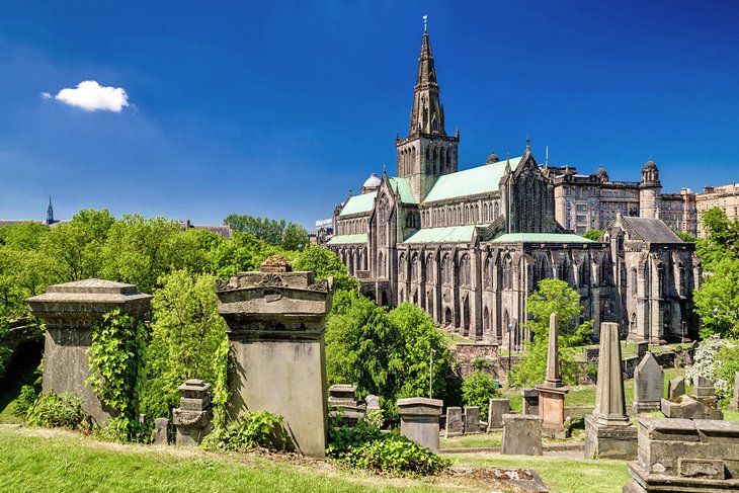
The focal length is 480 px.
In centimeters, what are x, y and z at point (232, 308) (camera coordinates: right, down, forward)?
(-171, 77, 595)

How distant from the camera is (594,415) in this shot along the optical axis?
11.5m

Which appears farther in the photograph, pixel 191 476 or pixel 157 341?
pixel 157 341

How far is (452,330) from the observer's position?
4869cm

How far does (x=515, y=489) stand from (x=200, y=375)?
1695cm

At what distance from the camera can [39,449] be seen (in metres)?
5.57

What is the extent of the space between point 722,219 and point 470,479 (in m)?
70.8

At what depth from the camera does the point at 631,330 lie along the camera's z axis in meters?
46.9

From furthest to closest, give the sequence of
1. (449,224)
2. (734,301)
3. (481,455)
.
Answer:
(449,224), (734,301), (481,455)

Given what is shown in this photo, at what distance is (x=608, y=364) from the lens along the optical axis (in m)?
11.5

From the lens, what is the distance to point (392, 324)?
28812 millimetres

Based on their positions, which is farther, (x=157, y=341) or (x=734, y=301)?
(x=734, y=301)

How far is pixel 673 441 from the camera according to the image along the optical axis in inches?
242

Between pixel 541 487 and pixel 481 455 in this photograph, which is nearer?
pixel 541 487

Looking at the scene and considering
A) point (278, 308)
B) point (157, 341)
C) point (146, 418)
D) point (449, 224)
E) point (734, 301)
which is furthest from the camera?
point (449, 224)

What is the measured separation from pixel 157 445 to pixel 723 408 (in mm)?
19665

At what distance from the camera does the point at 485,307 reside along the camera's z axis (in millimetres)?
44500

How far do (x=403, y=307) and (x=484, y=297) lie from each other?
1507 cm

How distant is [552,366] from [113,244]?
90.3ft

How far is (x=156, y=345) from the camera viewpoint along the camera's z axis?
814 inches

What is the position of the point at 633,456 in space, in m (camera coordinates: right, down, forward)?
(6.06, 4.82, 10.97)

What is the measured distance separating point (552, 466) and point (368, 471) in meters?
5.19

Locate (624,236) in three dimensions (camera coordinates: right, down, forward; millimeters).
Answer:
(25104, -998, 47062)
